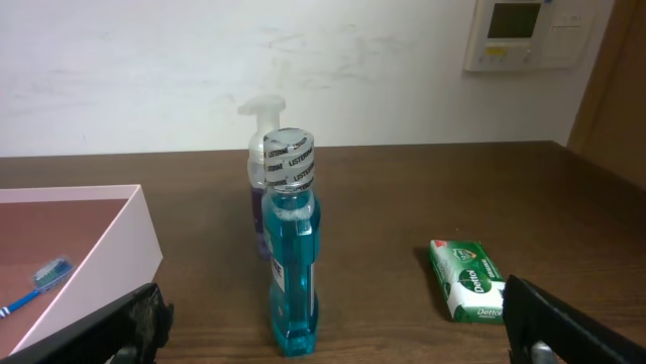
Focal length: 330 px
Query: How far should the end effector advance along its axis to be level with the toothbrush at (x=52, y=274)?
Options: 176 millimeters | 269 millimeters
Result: 176 millimeters
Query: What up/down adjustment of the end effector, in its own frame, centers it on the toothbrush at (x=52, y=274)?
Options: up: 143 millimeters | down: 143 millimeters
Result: down: 143 millimeters
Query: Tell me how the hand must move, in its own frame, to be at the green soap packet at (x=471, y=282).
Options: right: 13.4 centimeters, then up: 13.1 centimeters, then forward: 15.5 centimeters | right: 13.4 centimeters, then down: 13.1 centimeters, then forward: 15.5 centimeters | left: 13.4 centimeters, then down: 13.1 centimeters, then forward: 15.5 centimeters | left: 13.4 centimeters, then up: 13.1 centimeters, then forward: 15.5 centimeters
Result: right: 13.4 centimeters, then down: 13.1 centimeters, then forward: 15.5 centimeters
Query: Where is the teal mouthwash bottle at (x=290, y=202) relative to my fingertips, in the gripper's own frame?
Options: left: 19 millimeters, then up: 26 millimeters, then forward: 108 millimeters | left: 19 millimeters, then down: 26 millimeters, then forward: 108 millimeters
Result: left: 19 millimeters, then down: 26 millimeters, then forward: 108 millimeters
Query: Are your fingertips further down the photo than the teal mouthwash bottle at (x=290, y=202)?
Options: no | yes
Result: yes
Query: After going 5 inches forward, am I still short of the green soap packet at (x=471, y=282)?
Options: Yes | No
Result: Yes
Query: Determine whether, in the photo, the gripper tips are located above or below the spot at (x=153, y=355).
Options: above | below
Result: above
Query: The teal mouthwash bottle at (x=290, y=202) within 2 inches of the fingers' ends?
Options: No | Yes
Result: No
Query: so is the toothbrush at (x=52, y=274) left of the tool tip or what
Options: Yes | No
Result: Yes
